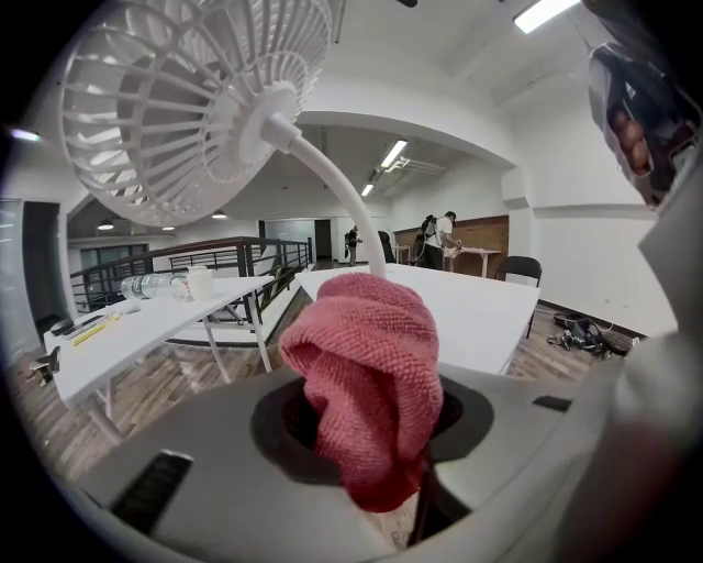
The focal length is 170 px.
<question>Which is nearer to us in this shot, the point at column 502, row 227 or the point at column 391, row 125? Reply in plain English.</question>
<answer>Should be the point at column 391, row 125.</answer>
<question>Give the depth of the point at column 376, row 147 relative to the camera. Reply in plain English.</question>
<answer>11.7 feet from the camera.</answer>
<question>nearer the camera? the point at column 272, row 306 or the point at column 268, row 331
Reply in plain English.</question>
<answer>The point at column 268, row 331 is nearer.</answer>
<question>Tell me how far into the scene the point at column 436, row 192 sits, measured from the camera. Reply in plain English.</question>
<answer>Around 12.9 feet.</answer>
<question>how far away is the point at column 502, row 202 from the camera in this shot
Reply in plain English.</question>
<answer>It's 7.3 feet away.</answer>
